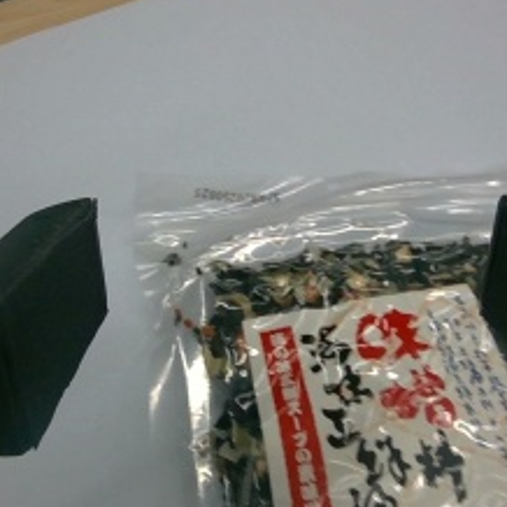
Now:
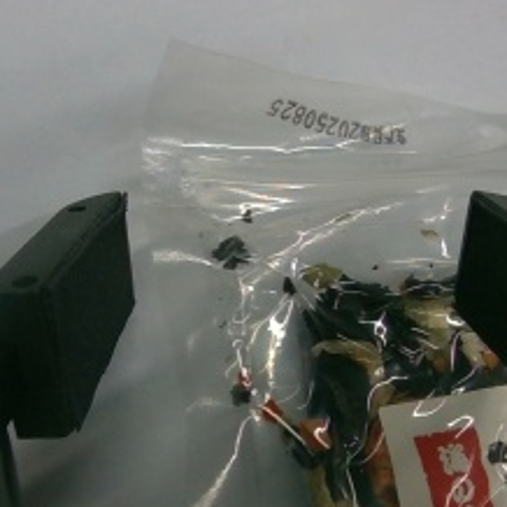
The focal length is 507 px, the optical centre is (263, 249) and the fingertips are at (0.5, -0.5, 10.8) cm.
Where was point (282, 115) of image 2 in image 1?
[203, 196]
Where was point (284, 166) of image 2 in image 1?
[205, 220]
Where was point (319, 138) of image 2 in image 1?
[225, 204]
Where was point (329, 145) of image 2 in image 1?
[228, 206]
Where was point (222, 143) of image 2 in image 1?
[172, 213]
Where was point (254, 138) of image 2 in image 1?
[188, 209]
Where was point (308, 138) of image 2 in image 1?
[218, 205]
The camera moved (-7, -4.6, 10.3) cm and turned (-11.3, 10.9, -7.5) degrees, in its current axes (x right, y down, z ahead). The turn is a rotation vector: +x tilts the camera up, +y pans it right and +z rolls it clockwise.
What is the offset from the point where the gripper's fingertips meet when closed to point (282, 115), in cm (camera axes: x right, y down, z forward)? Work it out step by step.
In image 1: (203, 196)
Lens distortion: small
With the camera's turn undone = (203, 196) rotated by (11.3, -10.9, 7.5) degrees = (112, 72)
Disparity in x = 112 - 282 = -170 px
Pixels from centre = 112 - 263 = -151 px
Depth = (focal length × move right - pixels from centre × move ahead) / disparity = (507 × (-7) - (-151) × 10.3) / (-170) = (-3549 - (-1555.3)) / (-170) = -1993.7 / (-170) = 11.7 cm
Right of the camera = (x - centre x) × depth / focal length = (282 - 263) × 11.7 / 507 = 0.4 cm
Down from the camera = (y - centre y) × depth / focal length = (115 - 249) × 11.7 / 507 = -3.1 cm
From the fingertips = (right, down, depth) - fingertips = (0.4, -3.1, 11.7) - (0.5, -0.5, 10.8) = (-0.1, -2.6, 0.9) cm
Between the fingers? no
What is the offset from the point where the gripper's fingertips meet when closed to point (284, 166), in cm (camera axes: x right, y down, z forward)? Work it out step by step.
In image 1: (205, 220)
Lens distortion: small
With the camera's turn undone = (205, 220) rotated by (11.3, -10.9, 7.5) degrees = (112, 99)
Disparity in x = 112 - 284 = -172 px
Pixels from centre = 112 - 263 = -151 px
Depth = (focal length × move right - pixels from centre × move ahead) / disparity = (507 × (-7) - (-151) × 10.3) / (-172) = (-3549 - (-1555.3)) / (-172) = -1993.7 / (-172) = 11.6 cm
Right of the camera = (x - centre x) × depth / focal length = (284 - 263) × 11.6 / 507 = 0.5 cm
Down from the camera = (y - centre y) × depth / focal length = (166 - 249) × 11.6 / 507 = -1.9 cm
From the fingertips = (right, down, depth) - fingertips = (0.5, -1.9, 11.6) - (0.5, -0.5, 10.8) = (0.0, -1.4, 0.8) cm
Between the fingers? maybe
